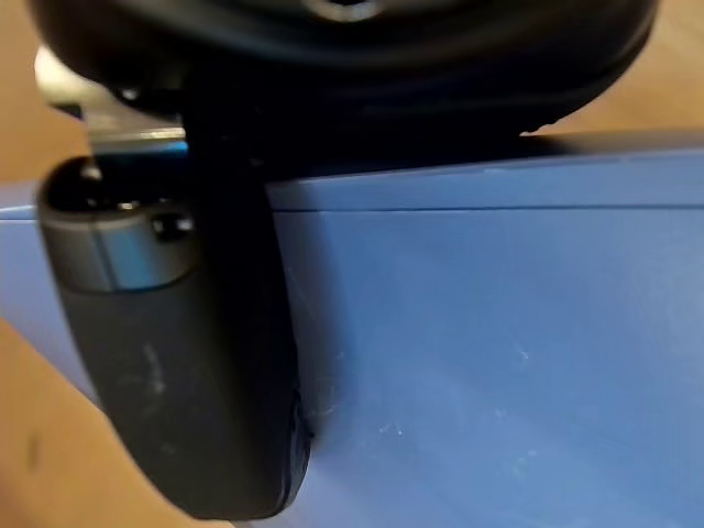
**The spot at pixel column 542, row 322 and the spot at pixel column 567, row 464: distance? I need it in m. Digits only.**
0.053

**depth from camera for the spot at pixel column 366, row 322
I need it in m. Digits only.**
0.085

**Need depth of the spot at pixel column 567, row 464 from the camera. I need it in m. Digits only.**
0.087

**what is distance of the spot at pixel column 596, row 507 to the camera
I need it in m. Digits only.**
0.089

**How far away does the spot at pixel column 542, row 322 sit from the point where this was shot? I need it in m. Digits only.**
0.062

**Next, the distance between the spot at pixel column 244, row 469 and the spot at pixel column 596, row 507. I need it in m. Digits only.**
0.094

